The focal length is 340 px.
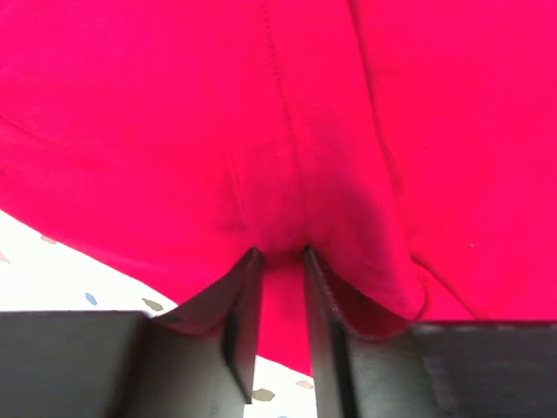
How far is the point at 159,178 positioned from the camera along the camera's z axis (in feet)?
0.472

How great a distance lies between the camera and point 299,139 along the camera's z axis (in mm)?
121

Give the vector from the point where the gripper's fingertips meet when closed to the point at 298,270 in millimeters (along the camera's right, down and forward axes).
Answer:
(7, 7, 1)

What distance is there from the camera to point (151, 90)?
0.125m

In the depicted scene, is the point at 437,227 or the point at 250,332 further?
the point at 437,227

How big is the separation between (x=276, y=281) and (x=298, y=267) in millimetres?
13

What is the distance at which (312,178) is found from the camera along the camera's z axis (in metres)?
0.127

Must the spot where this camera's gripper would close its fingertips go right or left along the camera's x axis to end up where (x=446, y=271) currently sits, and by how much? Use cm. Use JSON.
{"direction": "right", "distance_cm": 6.6}

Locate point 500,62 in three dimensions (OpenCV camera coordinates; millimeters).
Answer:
(65, -46, 102)

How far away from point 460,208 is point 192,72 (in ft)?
0.356

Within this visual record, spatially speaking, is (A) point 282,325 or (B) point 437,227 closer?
(B) point 437,227

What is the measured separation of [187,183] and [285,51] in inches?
2.62

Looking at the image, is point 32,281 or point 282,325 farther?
point 32,281

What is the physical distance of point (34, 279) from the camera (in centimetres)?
20.4

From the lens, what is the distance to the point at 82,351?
31 mm

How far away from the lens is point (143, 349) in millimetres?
36

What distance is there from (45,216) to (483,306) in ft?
0.674

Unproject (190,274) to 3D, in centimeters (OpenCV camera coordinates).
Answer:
(-4.6, 2.9, 16.4)

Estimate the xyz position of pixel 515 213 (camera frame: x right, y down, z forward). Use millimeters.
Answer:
(83, 0, 123)

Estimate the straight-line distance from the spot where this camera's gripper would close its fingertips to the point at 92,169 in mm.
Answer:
92

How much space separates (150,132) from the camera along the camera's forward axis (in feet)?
0.440

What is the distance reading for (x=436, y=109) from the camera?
0.112 metres

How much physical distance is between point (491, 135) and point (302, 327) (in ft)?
0.375

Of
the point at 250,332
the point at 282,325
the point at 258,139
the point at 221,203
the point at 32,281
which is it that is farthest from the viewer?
the point at 32,281

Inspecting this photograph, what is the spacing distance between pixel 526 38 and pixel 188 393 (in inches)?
4.88

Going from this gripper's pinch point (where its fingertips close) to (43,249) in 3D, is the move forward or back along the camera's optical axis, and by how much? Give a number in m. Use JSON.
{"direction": "forward", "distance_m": 0.040}

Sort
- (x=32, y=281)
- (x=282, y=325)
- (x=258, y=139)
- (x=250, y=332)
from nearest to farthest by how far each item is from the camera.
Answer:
1. (x=250, y=332)
2. (x=258, y=139)
3. (x=282, y=325)
4. (x=32, y=281)
